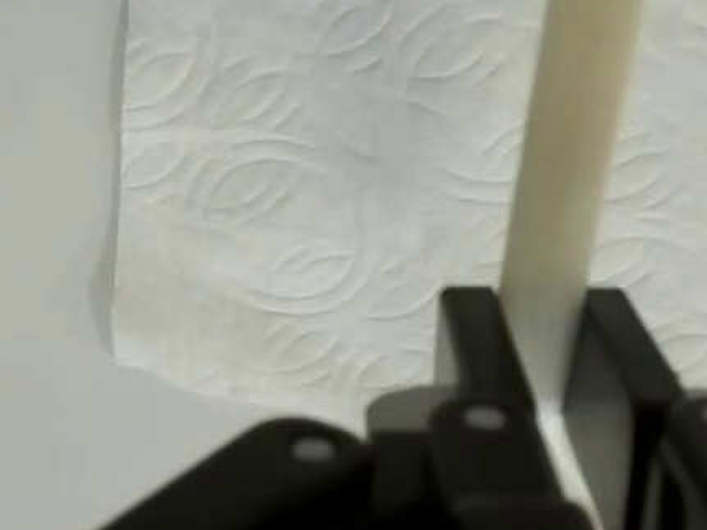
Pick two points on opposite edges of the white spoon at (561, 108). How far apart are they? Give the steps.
Real size ≈ 1.2 cm
Endpoints: (529, 103), (621, 120)
Size in the image = √((621 − 529)² + (120 − 103)²) = 94 px
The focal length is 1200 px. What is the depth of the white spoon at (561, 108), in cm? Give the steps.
Distance from the camera = focal length × real size ÷ size in the image = 1200 × 1.2 ÷ 94 = 15.3 cm
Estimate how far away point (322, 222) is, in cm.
33.6
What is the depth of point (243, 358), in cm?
36.8
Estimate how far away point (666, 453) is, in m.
0.128
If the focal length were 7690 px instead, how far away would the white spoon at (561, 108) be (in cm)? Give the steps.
Distance from the camera = focal length × real size ÷ size in the image = 7690 × 1.2 ÷ 94 = 98.2 cm
